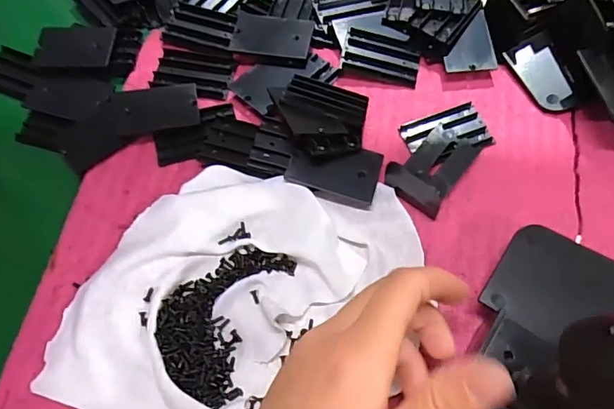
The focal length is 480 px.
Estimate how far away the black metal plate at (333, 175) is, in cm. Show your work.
Opposite edges: (289, 160), (377, 183)
Real span ≈ 5.6 cm
Apparent span = √((377 − 289)² + (183 − 160)²) = 91 px
Depth = focal length × real span / apparent span = 480 × 5.6 / 91 = 29.5 cm
